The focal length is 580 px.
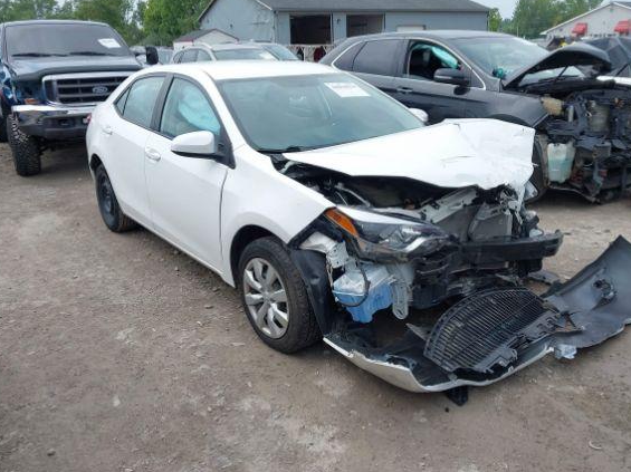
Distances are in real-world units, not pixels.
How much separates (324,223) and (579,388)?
166 centimetres

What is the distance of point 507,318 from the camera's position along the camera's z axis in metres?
3.37

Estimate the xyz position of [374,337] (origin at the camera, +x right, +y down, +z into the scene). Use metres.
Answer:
(0.34, 0.59, 3.37)

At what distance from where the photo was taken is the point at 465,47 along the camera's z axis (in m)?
6.64

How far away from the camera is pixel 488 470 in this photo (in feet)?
8.76

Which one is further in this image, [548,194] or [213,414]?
[548,194]

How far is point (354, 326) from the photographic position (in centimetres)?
332

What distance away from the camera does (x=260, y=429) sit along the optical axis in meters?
3.03

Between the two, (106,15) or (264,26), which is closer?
(264,26)

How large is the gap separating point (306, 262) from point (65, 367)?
5.61 feet

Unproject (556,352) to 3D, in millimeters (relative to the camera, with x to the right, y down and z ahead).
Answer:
(1382, 665, 3336)

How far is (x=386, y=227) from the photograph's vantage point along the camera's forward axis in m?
3.05

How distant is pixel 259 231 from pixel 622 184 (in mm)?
4559

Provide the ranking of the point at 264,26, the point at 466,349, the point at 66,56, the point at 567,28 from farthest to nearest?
1. the point at 567,28
2. the point at 264,26
3. the point at 66,56
4. the point at 466,349

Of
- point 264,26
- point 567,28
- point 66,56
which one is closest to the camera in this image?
point 66,56

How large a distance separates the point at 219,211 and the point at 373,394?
151cm

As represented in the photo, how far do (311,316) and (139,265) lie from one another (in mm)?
2386

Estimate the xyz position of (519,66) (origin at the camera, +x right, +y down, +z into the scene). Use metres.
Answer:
(2.33, -1.94, 6.59)

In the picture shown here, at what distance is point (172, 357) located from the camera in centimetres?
371

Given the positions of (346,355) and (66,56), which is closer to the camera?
(346,355)

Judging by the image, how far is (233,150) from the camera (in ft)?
12.2

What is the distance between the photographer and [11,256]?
553 cm

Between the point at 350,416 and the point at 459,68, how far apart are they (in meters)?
4.71
